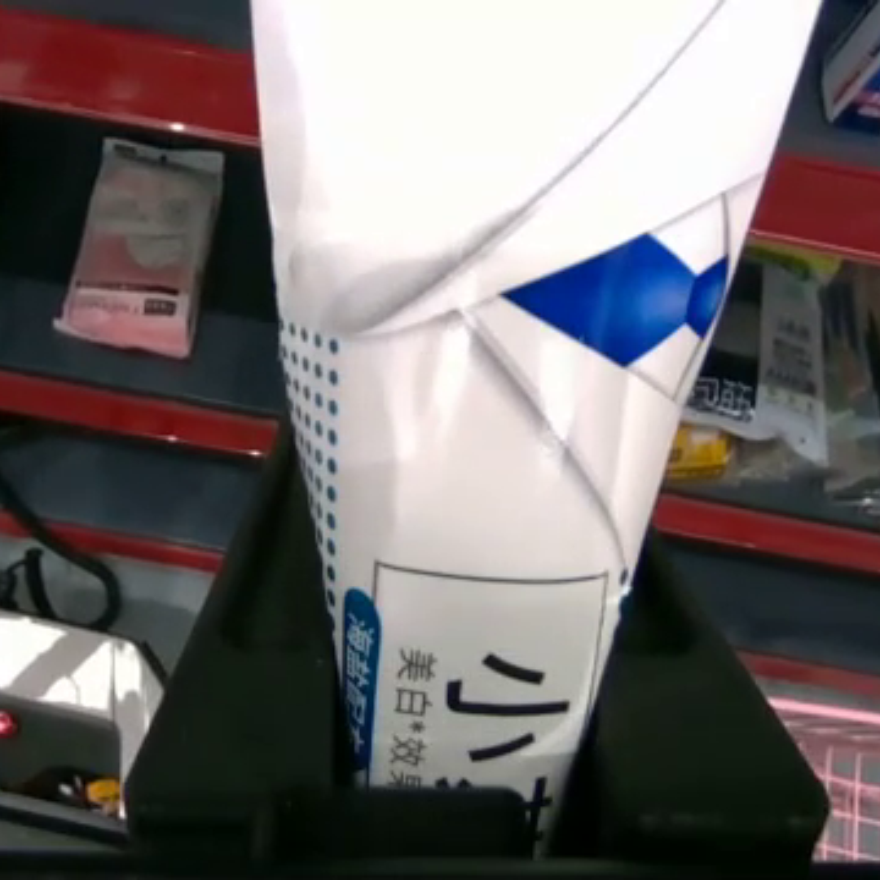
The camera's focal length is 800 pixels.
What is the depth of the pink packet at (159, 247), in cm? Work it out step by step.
Physical size ≈ 11.7 cm
Edge pixels: (84, 233), (207, 257)
Apparent size = √((207 − 84)² + (257 − 233)²) = 125 px
Distance = focal length × physical size ÷ apparent size = 800 × 11.7 ÷ 125 = 74.9 cm
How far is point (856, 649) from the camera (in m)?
1.13
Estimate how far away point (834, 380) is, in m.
0.70
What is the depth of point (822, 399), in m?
0.66
